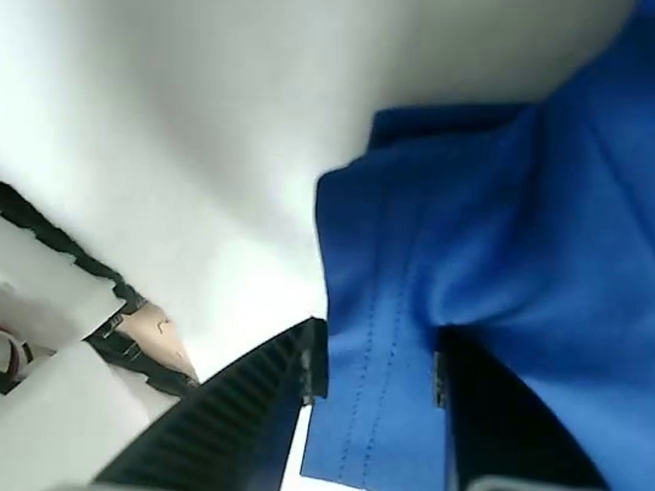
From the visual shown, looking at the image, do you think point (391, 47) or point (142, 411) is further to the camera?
point (142, 411)

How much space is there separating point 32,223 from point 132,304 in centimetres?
3.8

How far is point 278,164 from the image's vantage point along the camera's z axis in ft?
0.336

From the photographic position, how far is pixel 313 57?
0.281ft

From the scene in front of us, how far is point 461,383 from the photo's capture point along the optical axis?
0.345 ft

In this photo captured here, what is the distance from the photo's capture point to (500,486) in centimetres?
7.6

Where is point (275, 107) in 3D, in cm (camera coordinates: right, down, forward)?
(-0.9, -2.4, 9.5)

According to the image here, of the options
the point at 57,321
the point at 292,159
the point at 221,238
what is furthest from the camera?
the point at 57,321

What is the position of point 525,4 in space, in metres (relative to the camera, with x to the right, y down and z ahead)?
(0.024, -0.029, 0.067)

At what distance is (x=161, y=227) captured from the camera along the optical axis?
135 mm

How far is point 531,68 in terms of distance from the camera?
71 millimetres

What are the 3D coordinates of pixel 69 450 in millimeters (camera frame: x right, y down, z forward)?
(-79, 63, 170)

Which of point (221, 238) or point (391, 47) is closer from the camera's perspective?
point (391, 47)

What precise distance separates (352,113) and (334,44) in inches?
0.42

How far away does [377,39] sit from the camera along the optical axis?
78 mm

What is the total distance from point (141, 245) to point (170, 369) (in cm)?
6.4

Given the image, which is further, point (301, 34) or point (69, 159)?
point (69, 159)

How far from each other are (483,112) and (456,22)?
1.3cm

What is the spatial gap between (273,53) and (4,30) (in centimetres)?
7.2

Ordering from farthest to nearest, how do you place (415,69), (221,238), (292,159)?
(221,238) → (292,159) → (415,69)

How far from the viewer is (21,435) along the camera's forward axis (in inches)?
6.36

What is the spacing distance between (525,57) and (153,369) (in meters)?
0.165

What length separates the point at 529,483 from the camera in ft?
0.256
